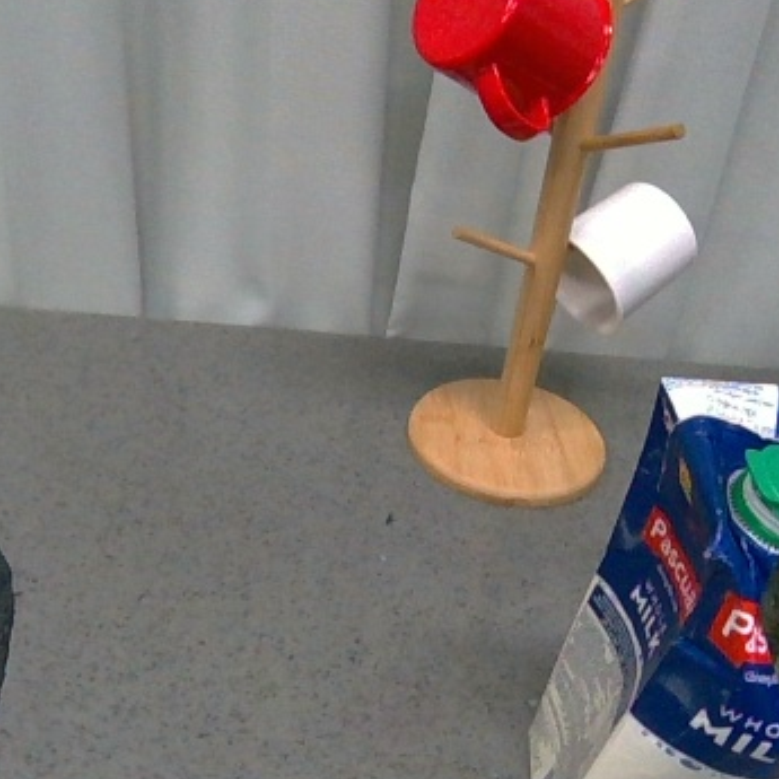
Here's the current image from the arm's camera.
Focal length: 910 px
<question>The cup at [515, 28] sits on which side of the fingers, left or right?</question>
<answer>right</answer>
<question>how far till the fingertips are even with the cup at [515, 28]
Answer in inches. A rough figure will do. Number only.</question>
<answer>14</answer>
